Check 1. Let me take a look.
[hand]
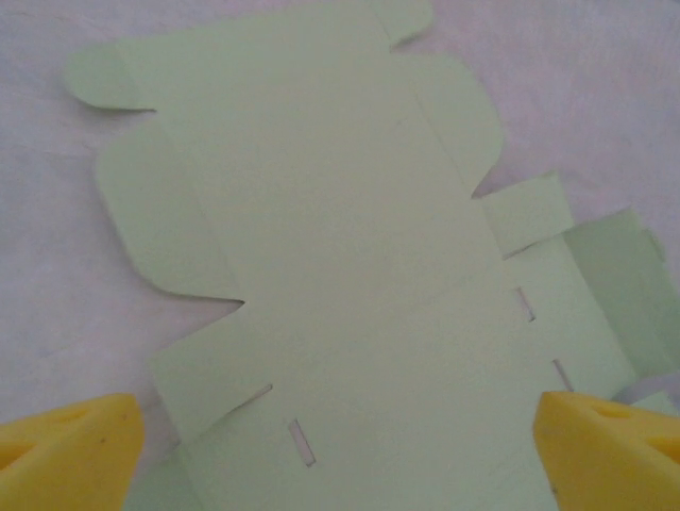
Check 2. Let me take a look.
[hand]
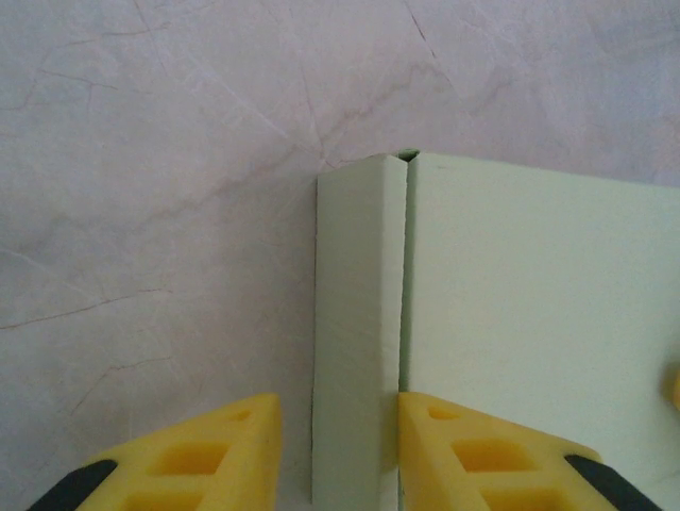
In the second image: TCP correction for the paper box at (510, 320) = 4.8 cm to the right; 0.6 cm up
